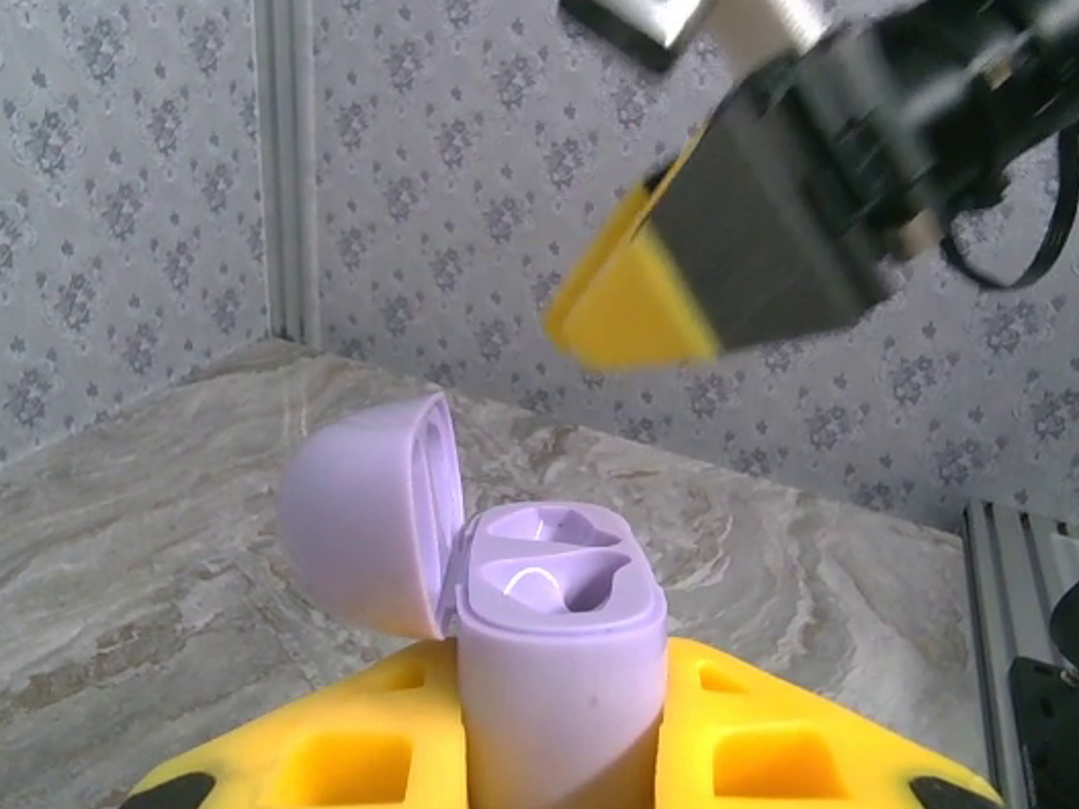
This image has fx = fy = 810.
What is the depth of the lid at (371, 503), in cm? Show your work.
True size ≈ 2.2 cm
Endpoints: (371, 408), (371, 627)
Size in pixels = 627 - 408 = 219 px
Depth = focal length × true size / size in pixels = 810 × 2.2 / 219 = 8.1 cm
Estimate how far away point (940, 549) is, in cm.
65.0
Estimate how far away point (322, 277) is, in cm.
91.2
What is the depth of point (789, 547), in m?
0.63
